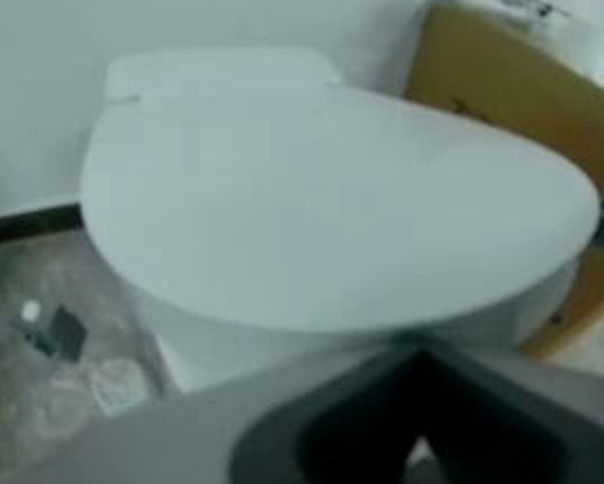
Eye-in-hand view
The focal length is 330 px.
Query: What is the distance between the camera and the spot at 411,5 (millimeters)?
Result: 698 millimeters
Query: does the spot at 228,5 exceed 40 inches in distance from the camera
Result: no
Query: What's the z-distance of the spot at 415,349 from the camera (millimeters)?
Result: 106 millimeters
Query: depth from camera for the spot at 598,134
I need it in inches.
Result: 15.9 inches
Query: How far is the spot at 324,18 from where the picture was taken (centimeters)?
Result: 68.5 centimeters
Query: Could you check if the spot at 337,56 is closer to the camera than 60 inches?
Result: yes
